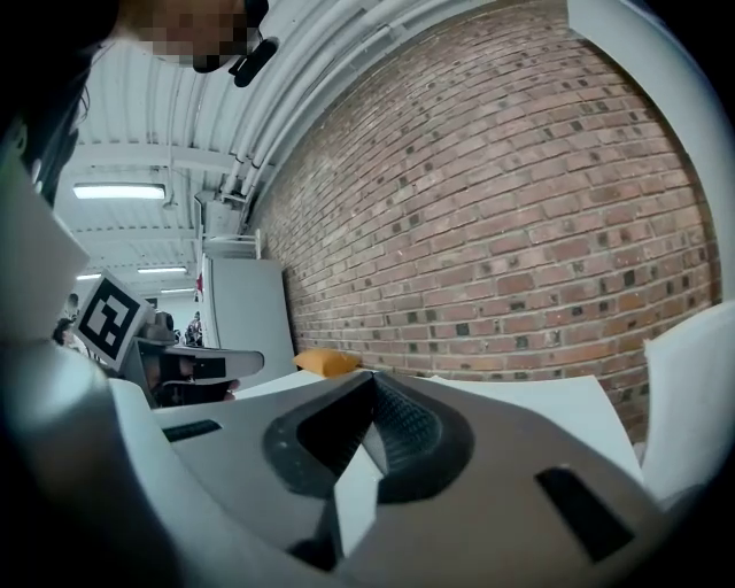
Of the surface at (415, 299) and the surface at (384, 433), which is a longer way from the camera?
The surface at (415, 299)

Looking at this photo, what's the depth of the surface at (478, 337)?
0.489 meters

Is it the surface at (385, 396) or the surface at (479, 229) that's closer to the camera?
The surface at (385, 396)

Say how much deeper the surface at (287, 322) sits than the surface at (269, 379).
0.207 meters

Tell me how far it is between the surface at (385, 396) and the surface at (479, 229).
0.557 meters

